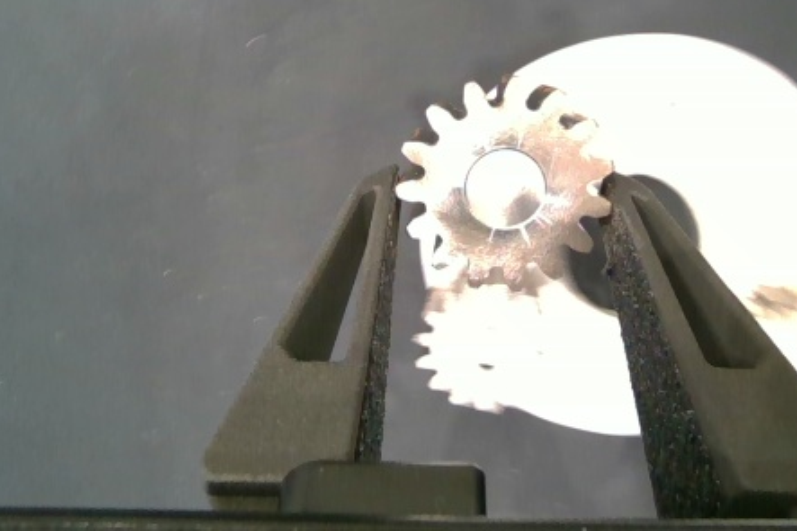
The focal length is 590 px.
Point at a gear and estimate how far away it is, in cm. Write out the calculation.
Position in the image: (508, 188)
Edges: (474, 84), (531, 264)
Size in pixels = sqrt((531 - 474)**2 + (264 - 84)**2) = 189 px
Actual size ~ 3.7 cm
Depth = focal length * actual size / size in pixels = 590 * 3.7 / 189 = 11.6 cm
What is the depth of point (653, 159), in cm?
19.0
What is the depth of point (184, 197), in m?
0.207
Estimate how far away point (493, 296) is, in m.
0.116
